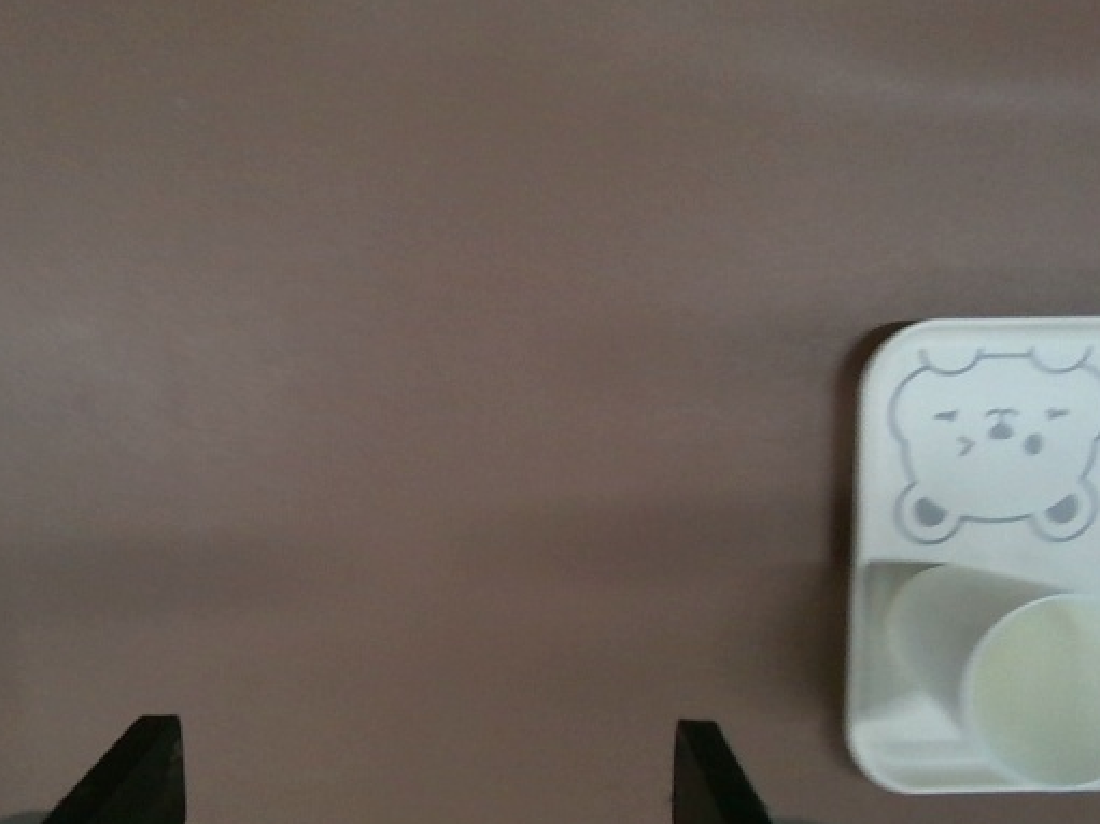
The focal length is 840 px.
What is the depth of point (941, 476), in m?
0.382
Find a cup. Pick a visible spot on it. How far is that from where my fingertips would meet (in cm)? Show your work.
Where the fingertips would meet: at (428, 763), depth ≈ 16.4 cm
Cup: at (1045, 670), depth ≈ 31.4 cm
Forward = object depth - fingertip depth = 31.4 - 16.4 = 15.0 cm
Right of the fingertips ≈ 22.5 cm
Down from the fingertips ≈ 2.2 cm
Straight-line distance = √(forward² + right² + down²) = √(15.0² + 22.5² + 2.2²) = 27.1 cm
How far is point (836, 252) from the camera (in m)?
0.374
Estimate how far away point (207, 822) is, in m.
0.402
